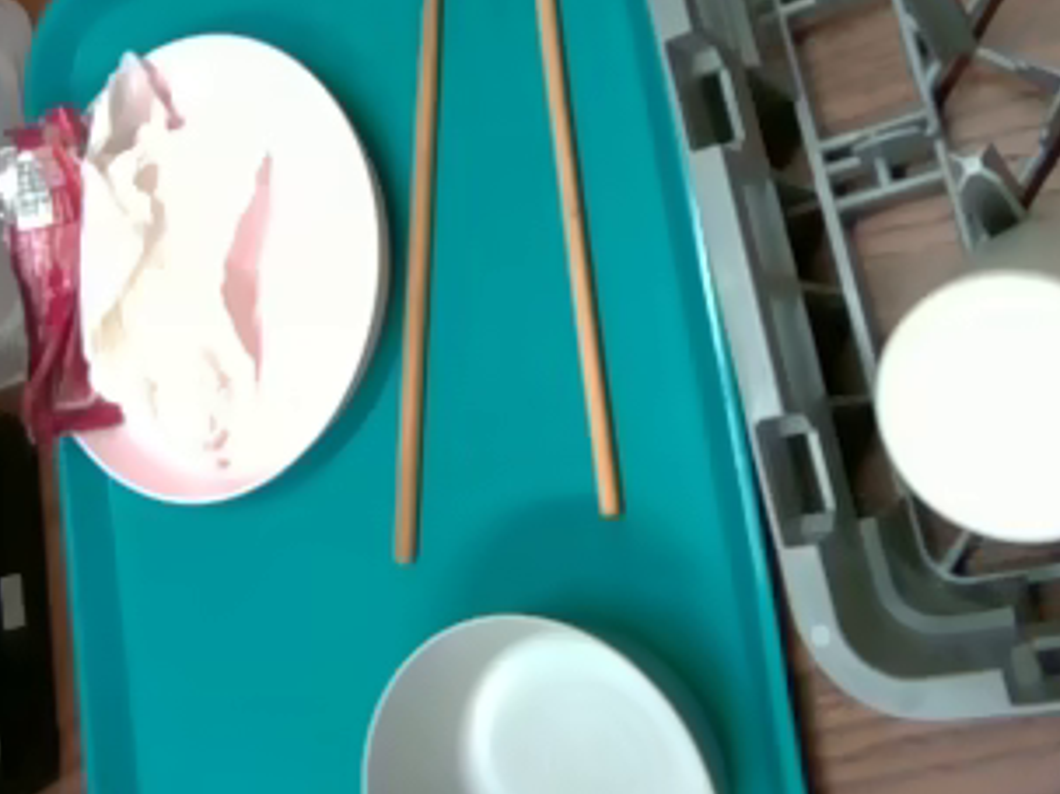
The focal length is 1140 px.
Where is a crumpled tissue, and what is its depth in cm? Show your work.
Pixel: (162, 211)
Edges: (168, 451), (178, 98)
Size in the image = √((178 - 168)² + (451 - 98)²) = 353 px
Physical size ≈ 14.8 cm
Distance = focal length · physical size / size in the image = 1140 · 14.8 / 353 = 47.8 cm
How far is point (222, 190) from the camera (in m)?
0.465
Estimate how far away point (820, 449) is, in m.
0.270
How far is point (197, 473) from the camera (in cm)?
45.6
